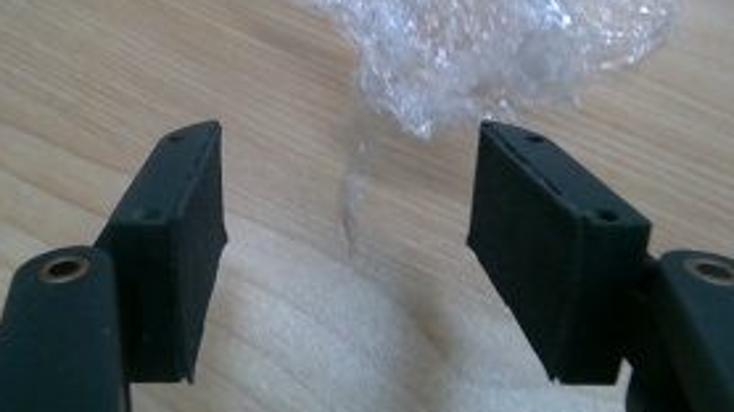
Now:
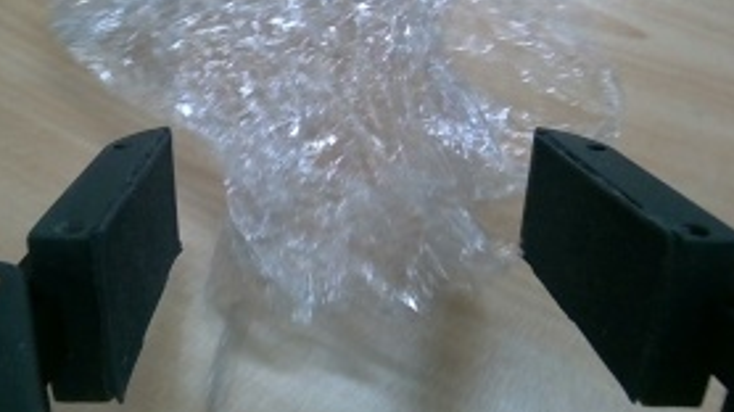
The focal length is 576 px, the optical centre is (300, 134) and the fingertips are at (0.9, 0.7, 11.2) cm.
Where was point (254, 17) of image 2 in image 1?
out of view
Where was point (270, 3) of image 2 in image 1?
out of view
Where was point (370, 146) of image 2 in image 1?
[467, 21]
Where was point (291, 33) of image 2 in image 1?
out of view
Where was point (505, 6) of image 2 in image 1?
out of view
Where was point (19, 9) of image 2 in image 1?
out of view
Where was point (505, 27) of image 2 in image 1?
out of view
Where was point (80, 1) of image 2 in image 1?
out of view
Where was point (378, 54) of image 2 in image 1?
out of view
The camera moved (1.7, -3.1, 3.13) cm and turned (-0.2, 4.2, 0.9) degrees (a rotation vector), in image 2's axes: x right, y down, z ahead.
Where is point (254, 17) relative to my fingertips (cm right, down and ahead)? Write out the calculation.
In image 1: out of view, so can't triangulate
Estimated depth ~ 12.1 cm
Right of the camera = (x - centre x) * depth / focal length = (254 - 300) * 12.1 / 576 = -1.0 cm
Down from the camera = (y - centre y) * depth / focal length = (17 - 134) * 12.1 / 576 = -2.5 cm
From the fingertips = (right, down, depth) - fingertips = (-1.0, -2.5, 12.1) - (0.9, 0.7, 11.2) = (-1.9, -3.2, 0.9) cm
Between the fingers? no
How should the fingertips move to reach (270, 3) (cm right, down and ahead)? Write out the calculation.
In image 1: out of view, so can't triangulate
Estimated depth ~ 12.4 cm
Right of the camera = (x - centre x) * depth / focal length = (270 - 300) * 12.4 / 576 = -0.6 cm
Down from the camera = (y - centre y) * depth / focal length = (3 - 134) * 12.4 / 576 = -2.8 cm
From the fingertips = (right, down, depth) - fingertips = (-0.6, -2.8, 12.4) - (0.9, 0.7, 11.2) = (-1.5, -3.5, 1.2) cm
Between the fingers? no
